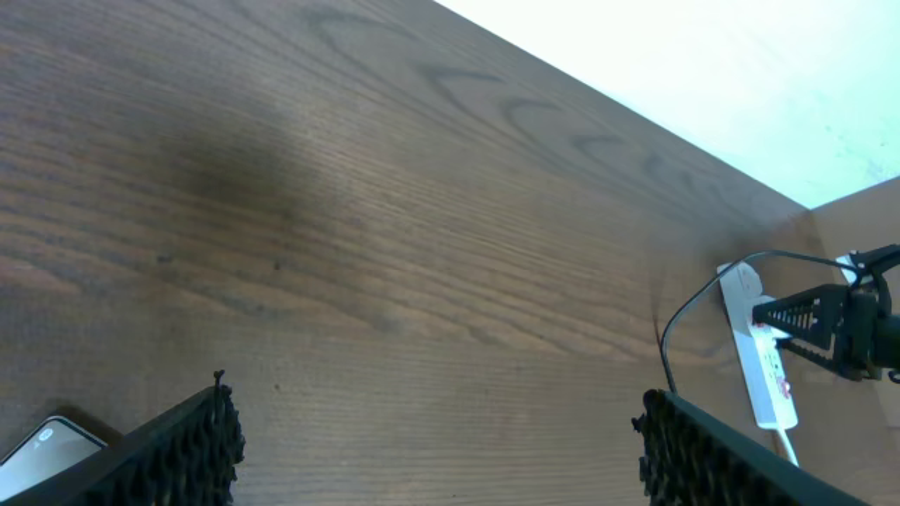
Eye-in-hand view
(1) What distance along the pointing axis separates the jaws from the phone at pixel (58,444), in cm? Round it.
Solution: approx. 7 cm
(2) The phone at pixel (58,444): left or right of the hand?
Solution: left
